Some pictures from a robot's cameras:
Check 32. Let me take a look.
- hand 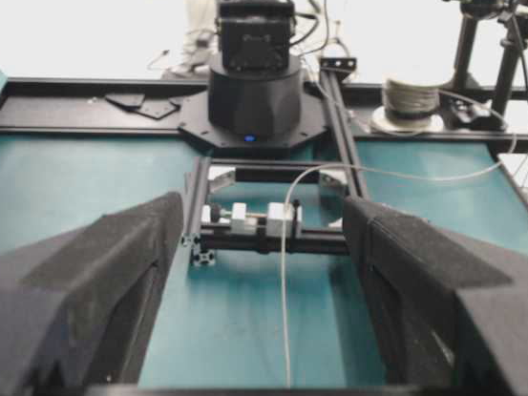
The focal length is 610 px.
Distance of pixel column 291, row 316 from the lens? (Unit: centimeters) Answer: 53.9
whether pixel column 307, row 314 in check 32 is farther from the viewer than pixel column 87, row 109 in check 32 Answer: no
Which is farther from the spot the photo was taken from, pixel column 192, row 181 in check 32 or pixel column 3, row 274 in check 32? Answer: pixel column 192, row 181 in check 32
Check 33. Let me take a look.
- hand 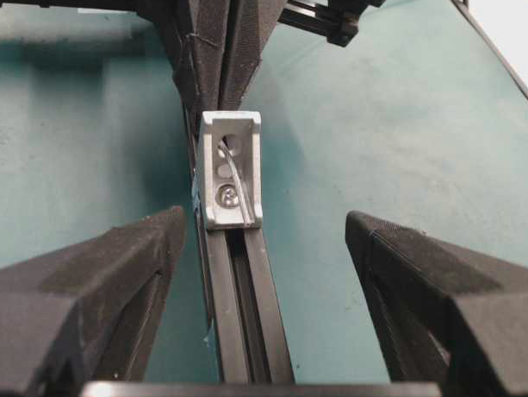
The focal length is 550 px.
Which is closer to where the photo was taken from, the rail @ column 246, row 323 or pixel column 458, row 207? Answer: rail @ column 246, row 323
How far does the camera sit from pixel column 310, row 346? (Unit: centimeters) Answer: 19.9
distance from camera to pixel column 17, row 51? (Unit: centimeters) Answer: 28.3
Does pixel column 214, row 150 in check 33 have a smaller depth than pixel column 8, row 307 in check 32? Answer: no
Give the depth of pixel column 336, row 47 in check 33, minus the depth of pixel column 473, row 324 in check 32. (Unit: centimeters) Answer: 24.7
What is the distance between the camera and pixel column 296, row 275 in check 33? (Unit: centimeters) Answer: 21.9
